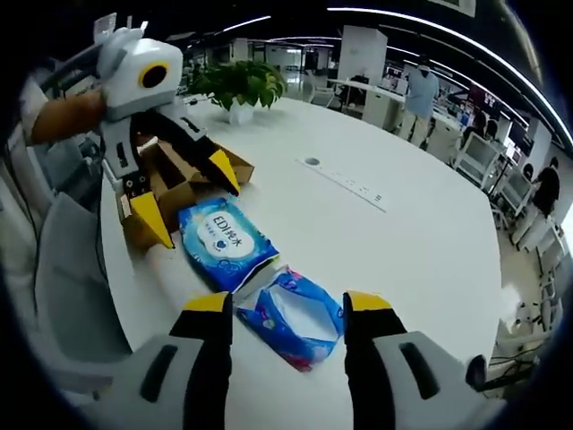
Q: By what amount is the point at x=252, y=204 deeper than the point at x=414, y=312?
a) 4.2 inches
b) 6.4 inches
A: b
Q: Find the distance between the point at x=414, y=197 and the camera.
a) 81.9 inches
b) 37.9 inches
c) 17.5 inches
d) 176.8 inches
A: c
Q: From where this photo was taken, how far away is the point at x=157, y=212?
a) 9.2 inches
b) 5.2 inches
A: b
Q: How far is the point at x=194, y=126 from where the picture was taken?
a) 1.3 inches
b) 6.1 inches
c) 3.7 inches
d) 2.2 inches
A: b
